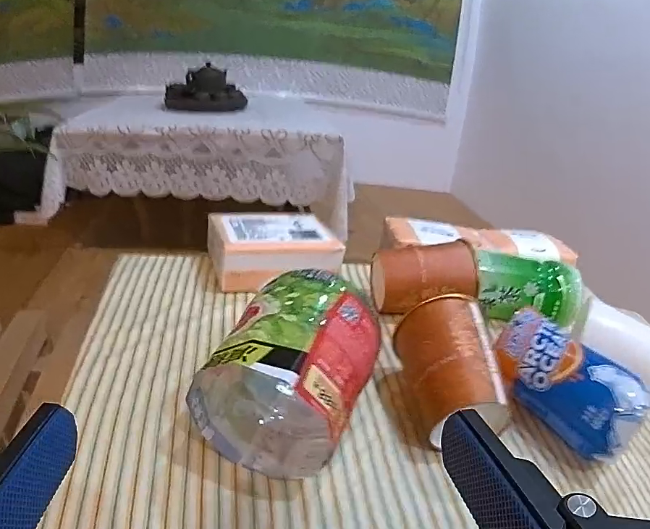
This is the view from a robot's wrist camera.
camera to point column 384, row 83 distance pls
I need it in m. around 1.718 metres
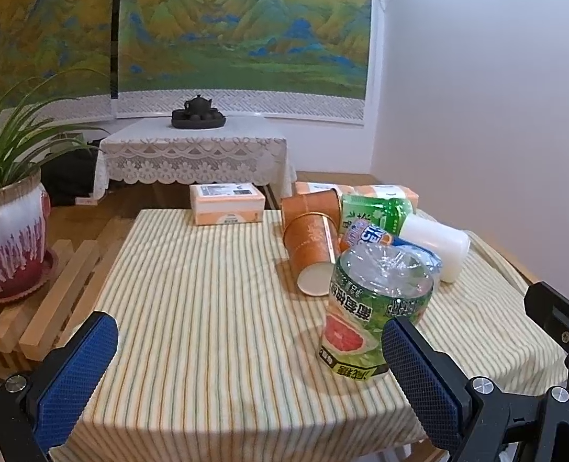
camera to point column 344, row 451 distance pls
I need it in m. around 0.246 metres
